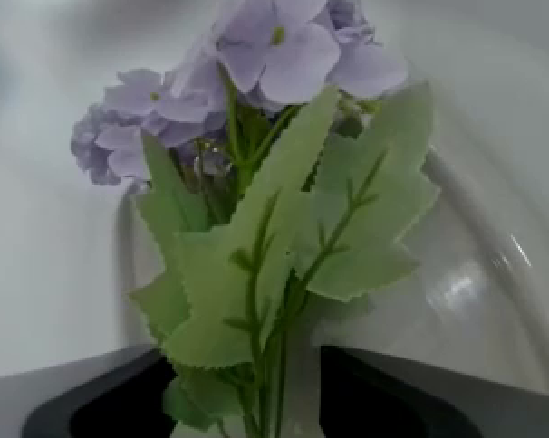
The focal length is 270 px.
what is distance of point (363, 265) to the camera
88 mm
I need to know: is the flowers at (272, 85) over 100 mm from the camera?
No
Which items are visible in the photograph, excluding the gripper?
Artificial flowers with leaves and a glossy, pale surface
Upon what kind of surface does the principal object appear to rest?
A smooth, glossy, pale surface
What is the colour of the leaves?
Light green
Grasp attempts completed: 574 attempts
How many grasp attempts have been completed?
574 attempts
